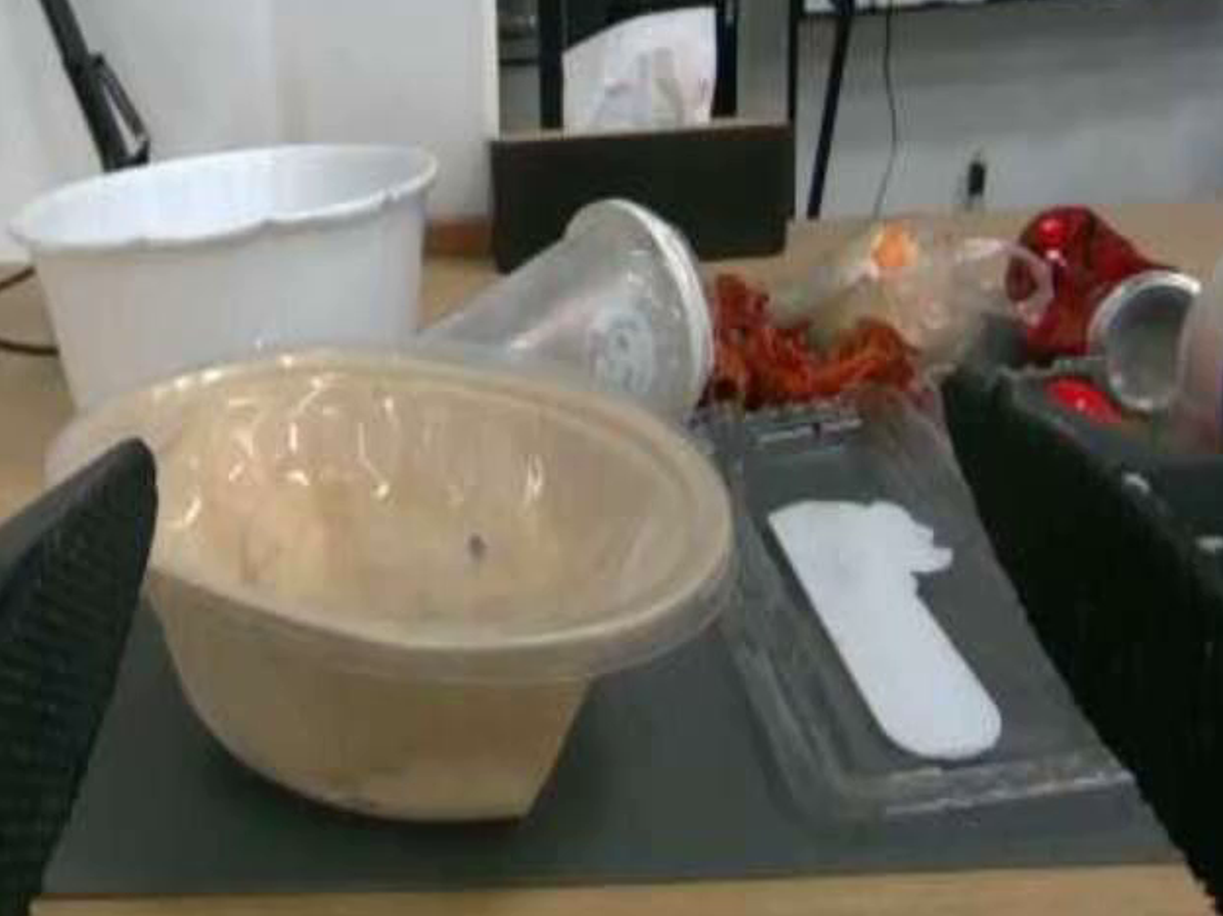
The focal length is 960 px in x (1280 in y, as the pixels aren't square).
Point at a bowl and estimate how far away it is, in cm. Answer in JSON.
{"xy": [407, 547], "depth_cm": 31.1}
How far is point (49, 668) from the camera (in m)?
0.094
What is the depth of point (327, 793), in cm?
24.3
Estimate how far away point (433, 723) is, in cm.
21.9
